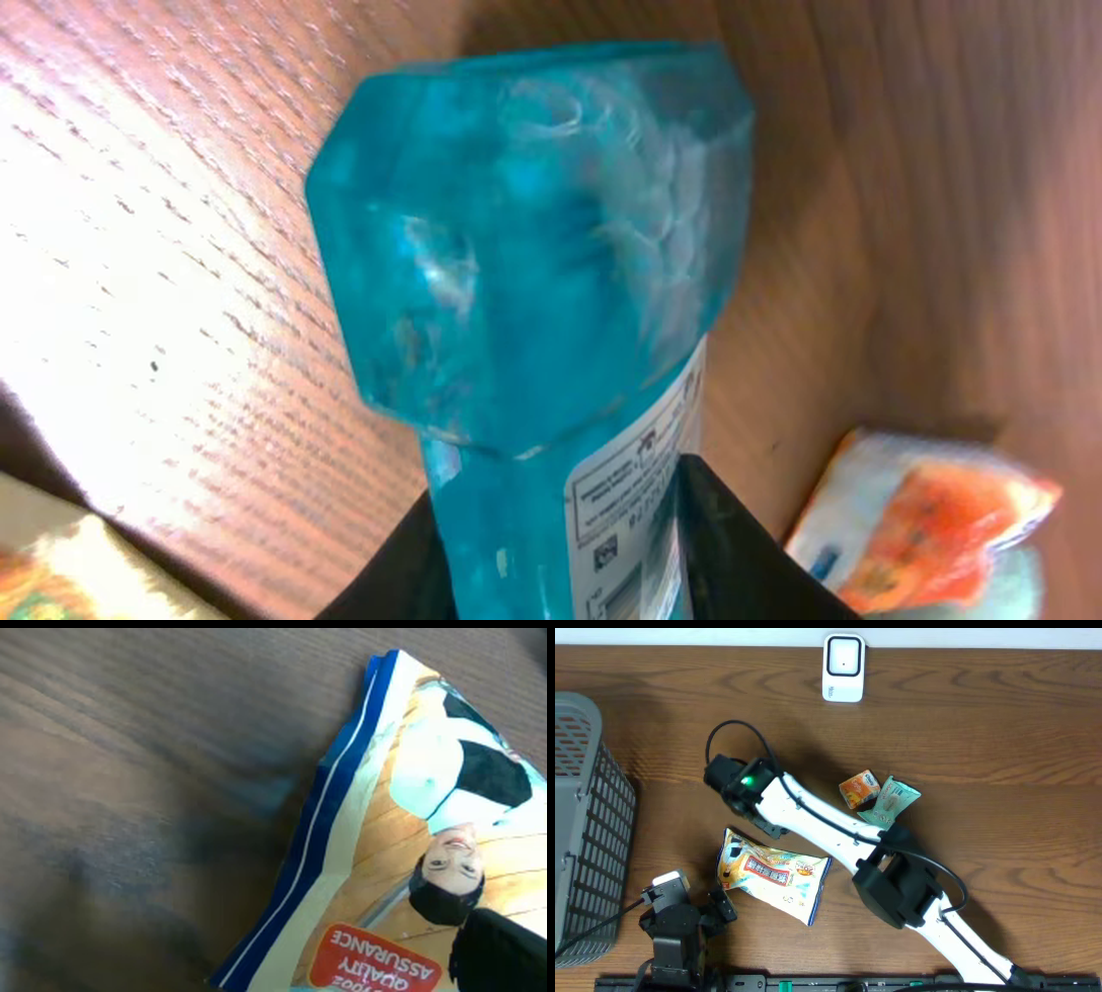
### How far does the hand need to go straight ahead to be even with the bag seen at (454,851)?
3.8 centimetres

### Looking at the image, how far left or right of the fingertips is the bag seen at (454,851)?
6.6 centimetres to the right

